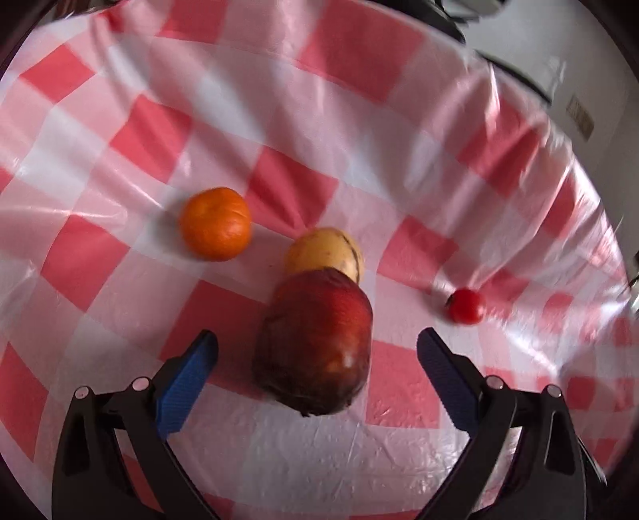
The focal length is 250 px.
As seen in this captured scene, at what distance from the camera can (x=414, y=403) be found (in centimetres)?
12.5

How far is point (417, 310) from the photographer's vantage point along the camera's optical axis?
0.177m

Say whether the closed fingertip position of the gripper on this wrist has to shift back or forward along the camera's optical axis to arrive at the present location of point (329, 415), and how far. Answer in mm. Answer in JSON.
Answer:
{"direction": "back", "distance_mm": 22}

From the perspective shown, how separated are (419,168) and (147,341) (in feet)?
0.611

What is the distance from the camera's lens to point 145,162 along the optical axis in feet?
0.416

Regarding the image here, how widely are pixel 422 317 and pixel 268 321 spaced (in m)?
0.129

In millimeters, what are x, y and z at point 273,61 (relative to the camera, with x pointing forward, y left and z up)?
(102, 25, 113)

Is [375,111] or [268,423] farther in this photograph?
[375,111]

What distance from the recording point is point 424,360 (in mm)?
100

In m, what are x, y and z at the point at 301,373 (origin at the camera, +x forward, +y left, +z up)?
(0.075, 0.006, -0.037)

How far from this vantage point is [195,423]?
0.084 m

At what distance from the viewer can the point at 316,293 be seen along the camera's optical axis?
94mm

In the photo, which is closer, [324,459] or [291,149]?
[324,459]

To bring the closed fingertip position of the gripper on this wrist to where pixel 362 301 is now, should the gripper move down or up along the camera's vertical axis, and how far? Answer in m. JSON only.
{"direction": "up", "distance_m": 0.018}

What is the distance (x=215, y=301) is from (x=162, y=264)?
4.4 cm

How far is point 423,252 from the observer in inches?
7.31

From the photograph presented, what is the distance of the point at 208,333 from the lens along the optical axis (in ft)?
0.320

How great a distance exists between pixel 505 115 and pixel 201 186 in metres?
0.205

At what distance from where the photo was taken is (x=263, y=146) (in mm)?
140

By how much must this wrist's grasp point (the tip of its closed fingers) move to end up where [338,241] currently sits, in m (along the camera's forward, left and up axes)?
(0.002, -0.011, 0.046)

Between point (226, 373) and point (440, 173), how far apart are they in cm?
16.9

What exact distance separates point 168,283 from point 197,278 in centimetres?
1.8

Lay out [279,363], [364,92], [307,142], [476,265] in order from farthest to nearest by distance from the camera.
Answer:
[476,265] → [307,142] → [364,92] → [279,363]

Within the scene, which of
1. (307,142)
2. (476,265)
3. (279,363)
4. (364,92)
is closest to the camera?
(279,363)

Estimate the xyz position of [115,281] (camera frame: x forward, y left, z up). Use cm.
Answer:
(10.9, 12.2, -1.1)

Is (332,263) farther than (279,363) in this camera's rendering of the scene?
Yes

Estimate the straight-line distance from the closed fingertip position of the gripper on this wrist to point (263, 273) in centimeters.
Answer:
4.9
